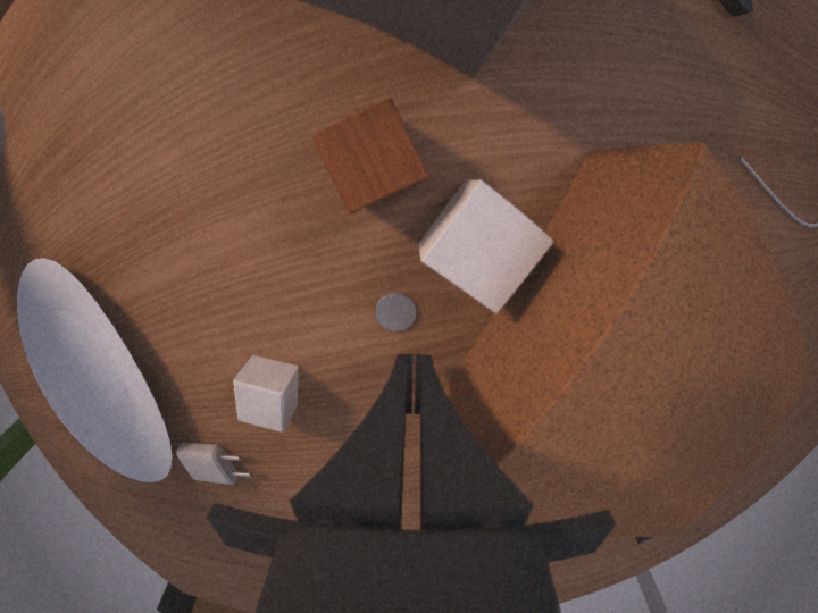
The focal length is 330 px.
Starting from the current fingertip position, how should the arm move in the gripper frame to reach the cube at <483, 244> in centimetres? Answer: Right by 2.6 cm, up by 5.8 cm, back by 1.7 cm
how far is the block at <370, 156> away from the gripper tips
Measure in centimetres. Answer: 9.3 cm
What 3D move, in the hand's own frame, puts the fingertips on the box at <637, 347> in centimetres? Answer: Right by 7.2 cm, up by 3.5 cm, back by 5.8 cm
How much does the wrist need to advance for the fingertips to be even with the coin at <395, 311> in centimetres? Answer: 1.9 cm
How far off is the spot at <199, 141> from whoever took this picture in centimetres? Answer: 13.4 cm
